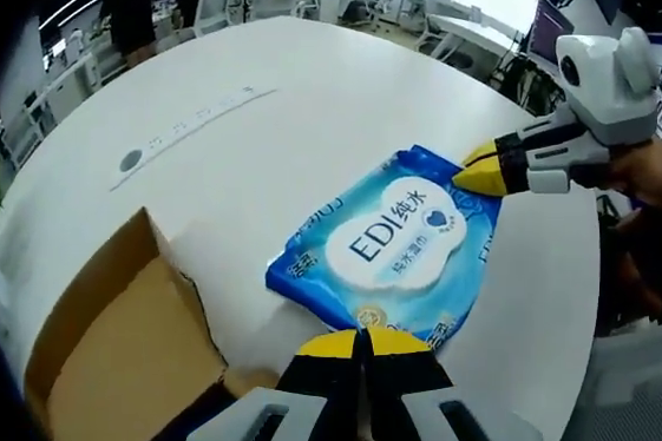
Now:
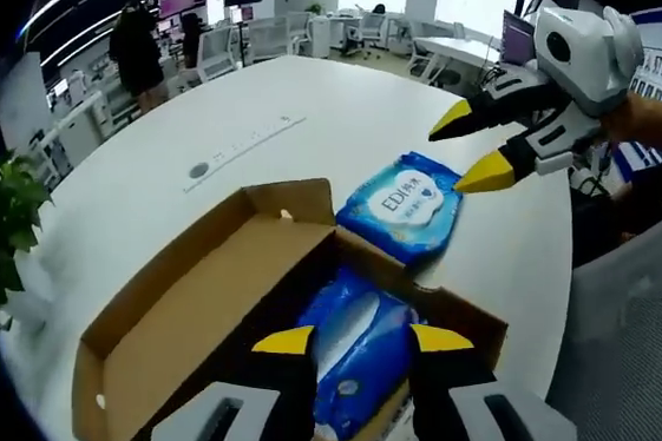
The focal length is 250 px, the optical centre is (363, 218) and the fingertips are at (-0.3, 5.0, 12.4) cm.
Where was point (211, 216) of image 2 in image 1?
[105, 253]
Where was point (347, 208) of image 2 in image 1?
[286, 257]
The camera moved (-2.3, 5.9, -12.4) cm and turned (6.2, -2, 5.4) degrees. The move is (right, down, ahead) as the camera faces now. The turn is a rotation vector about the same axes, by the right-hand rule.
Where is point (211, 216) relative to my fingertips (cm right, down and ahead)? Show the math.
Match in image 1: (105, 253)
Lens distortion: too large to triangulate
Depth by eye ≈ 24.8 cm
Right of the camera ≈ -17.4 cm
Down from the camera ≈ -0.2 cm
From the fingertips = (right, down, depth) − fingertips = (-17.4, -0.2, 24.8) − (-0.3, 5.0, 12.4) = (-17.1, -5.2, 12.4) cm
Is that point where the fingertips would close? no
